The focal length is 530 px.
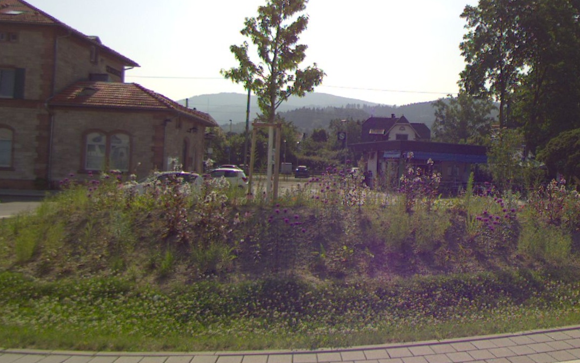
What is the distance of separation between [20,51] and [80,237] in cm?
2735

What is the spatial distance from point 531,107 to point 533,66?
128 inches

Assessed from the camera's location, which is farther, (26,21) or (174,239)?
(26,21)

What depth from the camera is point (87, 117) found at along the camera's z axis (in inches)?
1237

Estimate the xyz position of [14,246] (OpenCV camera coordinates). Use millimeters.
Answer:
(-3407, 773, 7466)

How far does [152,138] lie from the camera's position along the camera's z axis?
1224 inches

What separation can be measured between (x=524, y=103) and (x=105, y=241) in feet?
129

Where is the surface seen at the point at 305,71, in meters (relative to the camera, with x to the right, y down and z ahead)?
(0.39, -2.50, 12.61)

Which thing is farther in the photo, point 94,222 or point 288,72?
point 288,72

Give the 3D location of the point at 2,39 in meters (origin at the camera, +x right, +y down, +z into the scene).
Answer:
(-15.21, -7.41, 31.36)

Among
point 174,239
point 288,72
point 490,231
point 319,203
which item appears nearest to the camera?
point 490,231

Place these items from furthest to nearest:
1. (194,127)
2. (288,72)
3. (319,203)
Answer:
1. (194,127)
2. (288,72)
3. (319,203)

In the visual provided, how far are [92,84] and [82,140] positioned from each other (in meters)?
3.41

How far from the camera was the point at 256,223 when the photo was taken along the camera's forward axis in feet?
23.2

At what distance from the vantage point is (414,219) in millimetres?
7157

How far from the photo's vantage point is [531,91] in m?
41.5

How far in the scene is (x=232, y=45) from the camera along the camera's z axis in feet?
42.2

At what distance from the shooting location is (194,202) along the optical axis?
772cm

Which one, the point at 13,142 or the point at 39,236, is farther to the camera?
the point at 13,142

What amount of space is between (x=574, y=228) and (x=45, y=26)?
30466mm

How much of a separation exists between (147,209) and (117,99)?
23.8m

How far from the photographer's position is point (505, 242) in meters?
7.10

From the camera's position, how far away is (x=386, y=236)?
6860 mm
